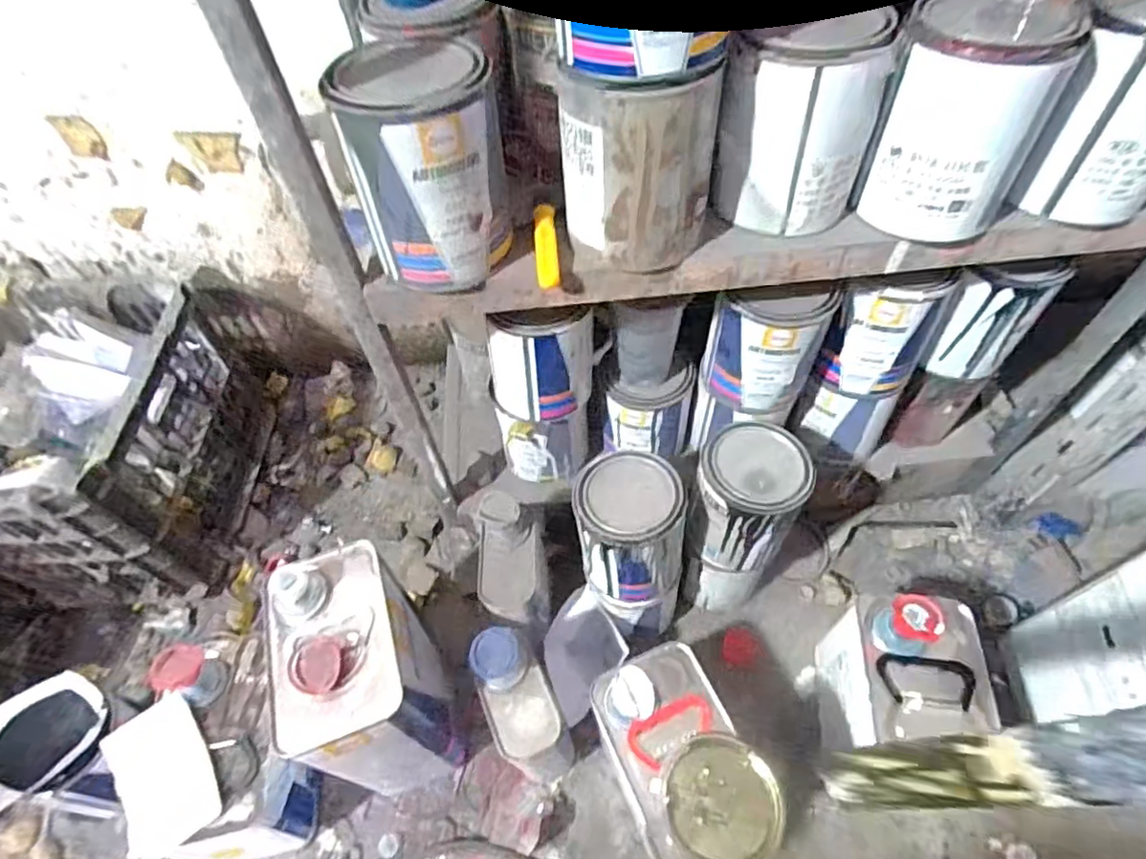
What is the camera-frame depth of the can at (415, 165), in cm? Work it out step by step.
Edges: (418, 39), (418, 289)
Physical span across the line of sight ≈ 17.4 cm
Span in the image = 289 - 39 = 250 px
Focal length ≈ 610 px
Distance from the camera = focal length × physical span / span in the image = 610 × 17.4 / 250 = 42.5 cm
